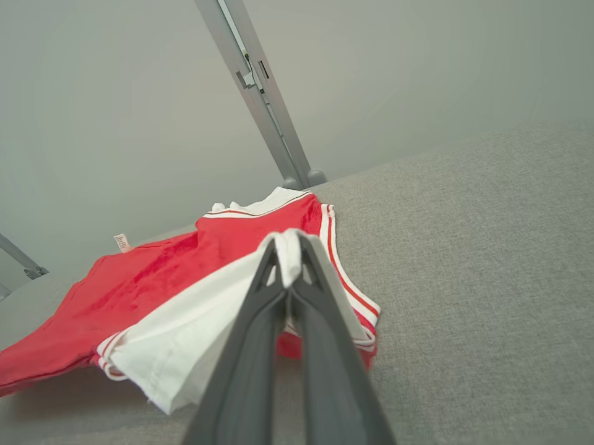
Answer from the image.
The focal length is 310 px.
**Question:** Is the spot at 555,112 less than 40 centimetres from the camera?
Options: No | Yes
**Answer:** No

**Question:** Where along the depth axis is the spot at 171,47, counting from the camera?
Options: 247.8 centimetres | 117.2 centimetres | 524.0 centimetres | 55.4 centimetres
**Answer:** 55.4 centimetres

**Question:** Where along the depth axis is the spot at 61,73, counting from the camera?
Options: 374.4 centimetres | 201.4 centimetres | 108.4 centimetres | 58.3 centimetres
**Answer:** 58.3 centimetres

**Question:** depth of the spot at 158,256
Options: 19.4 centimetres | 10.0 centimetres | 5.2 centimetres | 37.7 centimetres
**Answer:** 37.7 centimetres

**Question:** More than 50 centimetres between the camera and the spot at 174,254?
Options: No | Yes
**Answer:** No

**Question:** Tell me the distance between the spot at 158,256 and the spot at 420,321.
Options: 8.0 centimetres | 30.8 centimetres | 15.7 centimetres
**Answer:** 30.8 centimetres

